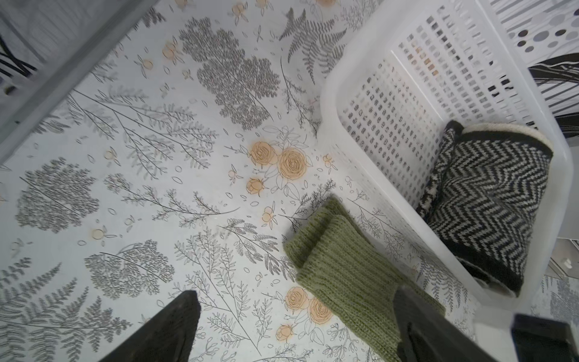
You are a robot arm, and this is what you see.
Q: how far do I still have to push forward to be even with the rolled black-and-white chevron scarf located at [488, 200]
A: 16.1 centimetres
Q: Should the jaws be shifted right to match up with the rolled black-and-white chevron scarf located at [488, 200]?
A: yep
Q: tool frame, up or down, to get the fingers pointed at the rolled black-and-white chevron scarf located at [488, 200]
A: down
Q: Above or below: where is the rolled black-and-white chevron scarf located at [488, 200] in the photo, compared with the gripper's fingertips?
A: above
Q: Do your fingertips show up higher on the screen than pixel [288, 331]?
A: yep
